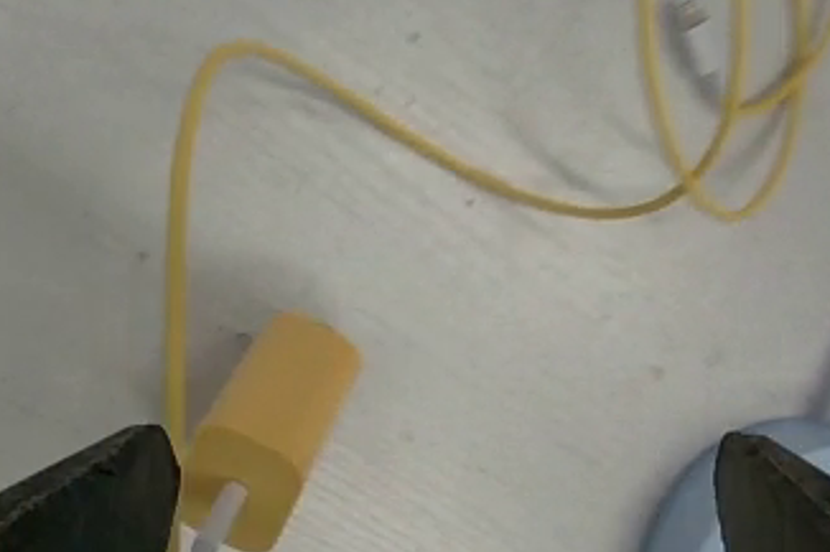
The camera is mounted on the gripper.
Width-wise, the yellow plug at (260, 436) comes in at twenty-six millimetres.
